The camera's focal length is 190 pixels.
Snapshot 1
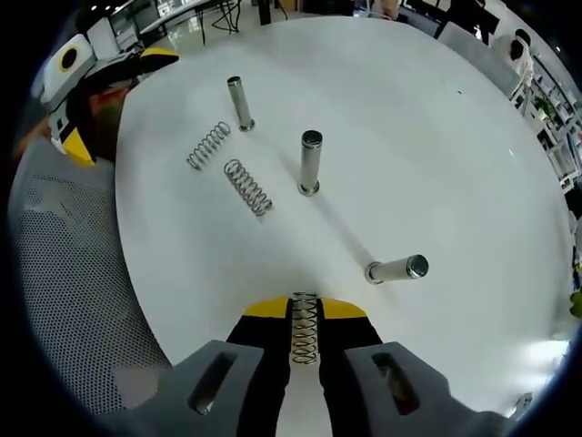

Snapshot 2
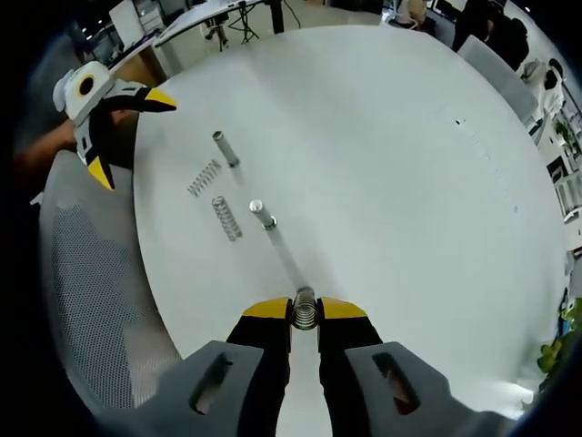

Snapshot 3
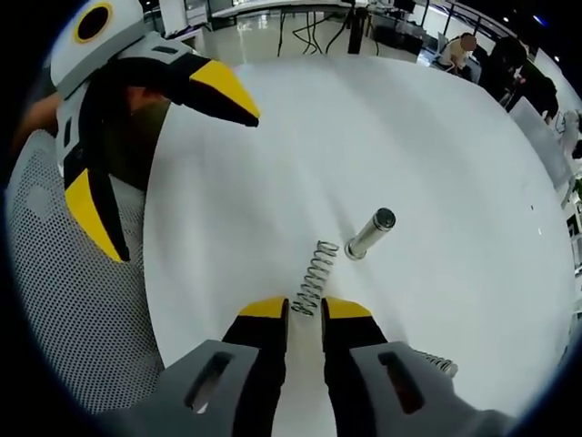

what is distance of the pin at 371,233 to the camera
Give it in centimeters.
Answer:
9.7 cm
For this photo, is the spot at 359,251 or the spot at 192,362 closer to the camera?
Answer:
The spot at 192,362
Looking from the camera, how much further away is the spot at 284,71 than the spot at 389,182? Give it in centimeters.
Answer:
10.6 cm
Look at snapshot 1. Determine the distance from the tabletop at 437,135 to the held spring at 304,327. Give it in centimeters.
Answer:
24.5 cm
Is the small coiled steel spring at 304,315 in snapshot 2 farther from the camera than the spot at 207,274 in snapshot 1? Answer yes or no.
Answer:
No
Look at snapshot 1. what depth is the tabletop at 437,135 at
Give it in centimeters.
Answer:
17.7 cm
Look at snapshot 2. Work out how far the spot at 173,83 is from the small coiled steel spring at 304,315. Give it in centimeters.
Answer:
55.5 cm
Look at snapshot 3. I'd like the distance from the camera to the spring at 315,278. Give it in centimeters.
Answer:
13.1 cm
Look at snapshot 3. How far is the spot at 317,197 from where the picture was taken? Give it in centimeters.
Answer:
15.9 cm
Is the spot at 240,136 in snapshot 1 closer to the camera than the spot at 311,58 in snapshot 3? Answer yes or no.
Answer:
Yes
